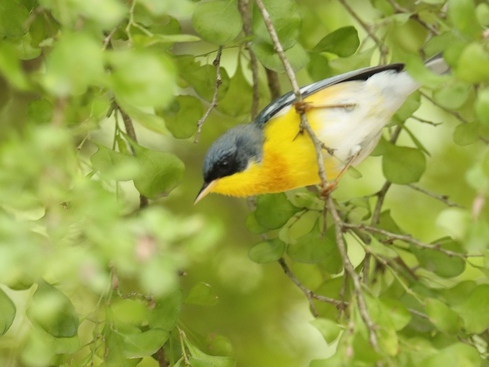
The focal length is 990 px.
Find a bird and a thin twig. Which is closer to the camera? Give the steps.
Bird: pixel (327, 117), depth: about 37.7 cm
Thin twig: pixel (217, 70), depth: about 32.8 cm
Compare the depths: 32.8 < 37.7
Closer: thin twig
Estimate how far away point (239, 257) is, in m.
0.48
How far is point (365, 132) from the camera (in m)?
0.38
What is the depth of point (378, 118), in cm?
37.8
